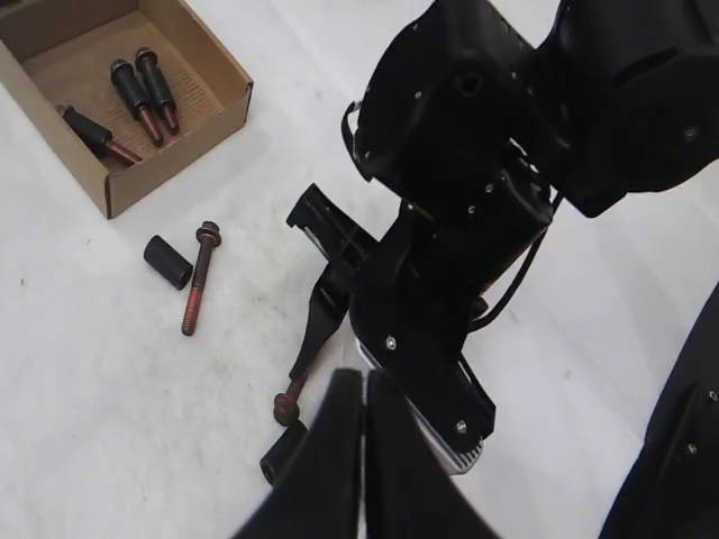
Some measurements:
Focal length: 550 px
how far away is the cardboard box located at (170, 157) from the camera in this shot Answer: 37.7 cm from the camera.
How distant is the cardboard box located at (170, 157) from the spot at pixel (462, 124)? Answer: 23.3 cm
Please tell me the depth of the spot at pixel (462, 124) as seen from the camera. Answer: It's roughly 21.6 cm from the lens.
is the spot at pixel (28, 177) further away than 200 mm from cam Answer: yes
